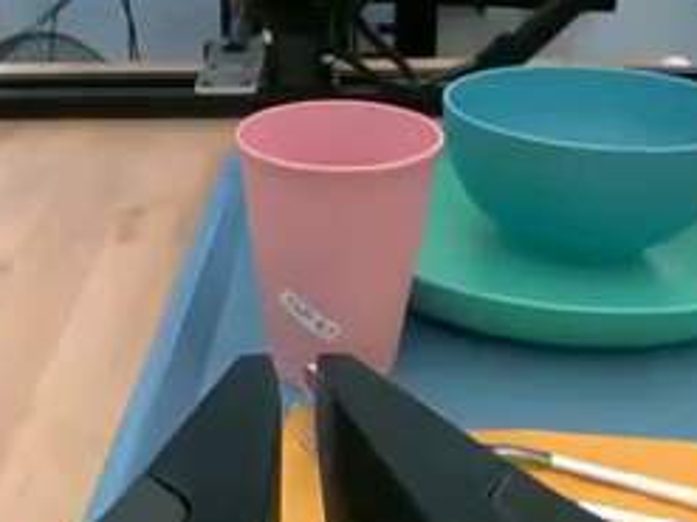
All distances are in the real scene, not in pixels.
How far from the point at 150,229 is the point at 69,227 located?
0.052m

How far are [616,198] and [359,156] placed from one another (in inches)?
5.07

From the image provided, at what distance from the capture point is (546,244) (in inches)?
19.49

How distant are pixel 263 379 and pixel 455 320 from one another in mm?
337

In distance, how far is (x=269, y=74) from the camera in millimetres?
760

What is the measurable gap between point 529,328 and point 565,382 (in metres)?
0.028

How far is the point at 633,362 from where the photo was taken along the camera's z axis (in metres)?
0.436

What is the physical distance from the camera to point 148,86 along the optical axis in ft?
2.612

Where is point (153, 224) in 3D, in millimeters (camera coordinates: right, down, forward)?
(-123, -23, 561)

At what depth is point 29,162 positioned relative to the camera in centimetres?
65.2

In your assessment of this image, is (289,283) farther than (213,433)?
Yes

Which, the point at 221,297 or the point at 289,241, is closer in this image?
the point at 289,241

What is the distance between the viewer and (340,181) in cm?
34.3

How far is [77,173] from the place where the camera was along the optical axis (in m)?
0.636

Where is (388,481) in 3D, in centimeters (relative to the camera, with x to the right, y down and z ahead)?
(0.3, 1.8, 7.8)

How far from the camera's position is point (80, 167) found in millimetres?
643

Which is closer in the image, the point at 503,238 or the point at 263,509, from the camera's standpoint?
the point at 263,509

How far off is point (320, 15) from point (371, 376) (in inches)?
25.95

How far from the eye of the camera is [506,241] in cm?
52.6

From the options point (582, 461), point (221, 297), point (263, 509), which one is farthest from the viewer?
point (221, 297)

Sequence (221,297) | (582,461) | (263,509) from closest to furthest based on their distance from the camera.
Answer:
(263,509) → (582,461) → (221,297)

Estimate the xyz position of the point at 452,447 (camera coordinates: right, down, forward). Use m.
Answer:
(0.009, 0.016, 0.082)

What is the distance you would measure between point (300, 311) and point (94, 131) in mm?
414
